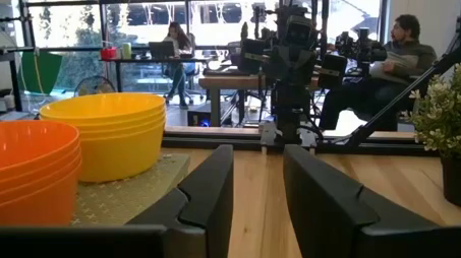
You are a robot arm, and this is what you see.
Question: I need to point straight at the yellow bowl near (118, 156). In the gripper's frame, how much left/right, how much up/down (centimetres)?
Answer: You'd move 11.1 cm to the left and 9.0 cm down.

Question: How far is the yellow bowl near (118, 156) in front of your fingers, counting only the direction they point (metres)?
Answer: Looks like 0.166 m.

